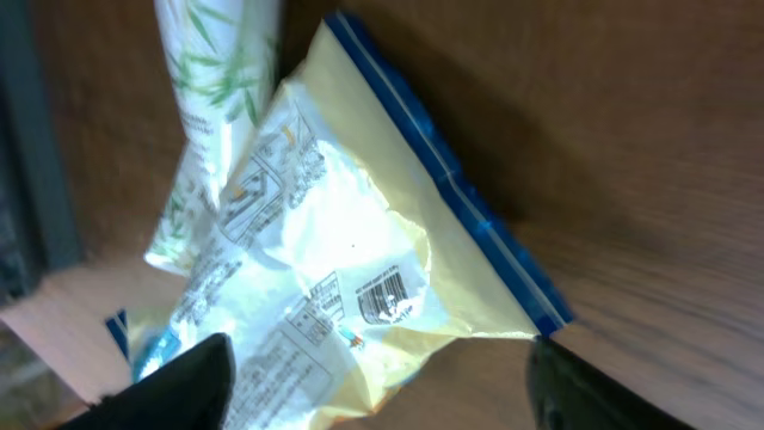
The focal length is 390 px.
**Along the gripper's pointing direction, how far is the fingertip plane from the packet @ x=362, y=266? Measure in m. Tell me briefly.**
The gripper's remaining advance to be level with the packet @ x=362, y=266 is 0.047 m.

